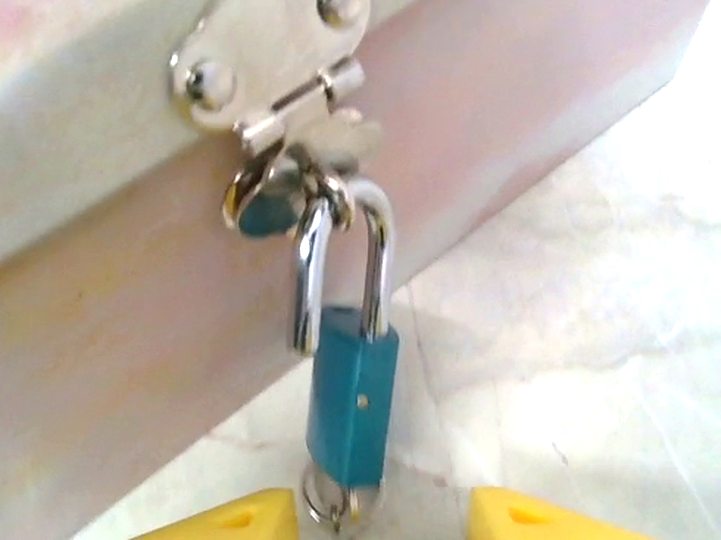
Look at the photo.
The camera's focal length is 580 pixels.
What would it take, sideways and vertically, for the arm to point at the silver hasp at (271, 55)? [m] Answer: 0.012 meters left and 0.069 meters up to line up with the silver hasp at (271, 55).
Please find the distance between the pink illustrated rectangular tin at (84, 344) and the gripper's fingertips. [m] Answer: Around 0.052 meters, I'd say.
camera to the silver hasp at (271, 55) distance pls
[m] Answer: Maybe 0.059 meters.
